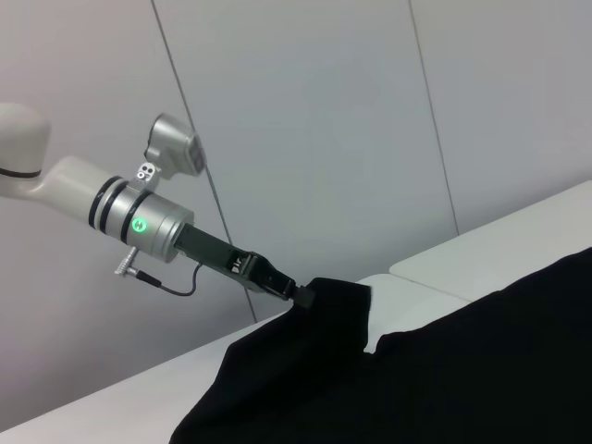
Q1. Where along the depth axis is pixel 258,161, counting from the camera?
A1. Its depth is about 86.1 centimetres.

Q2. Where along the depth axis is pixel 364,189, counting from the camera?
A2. Its depth is about 92.3 centimetres.

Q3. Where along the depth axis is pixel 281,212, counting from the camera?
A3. Its depth is about 88.6 centimetres.

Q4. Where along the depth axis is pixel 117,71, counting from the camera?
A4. Its depth is about 78.2 centimetres.

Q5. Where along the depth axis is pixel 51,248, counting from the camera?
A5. Its depth is about 78.3 centimetres.

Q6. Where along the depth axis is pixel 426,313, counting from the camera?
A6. Its depth is about 68.3 centimetres.

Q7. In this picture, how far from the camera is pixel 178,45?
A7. I'd say 79.9 centimetres.

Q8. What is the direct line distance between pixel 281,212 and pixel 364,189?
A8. 14.6 centimetres or so.

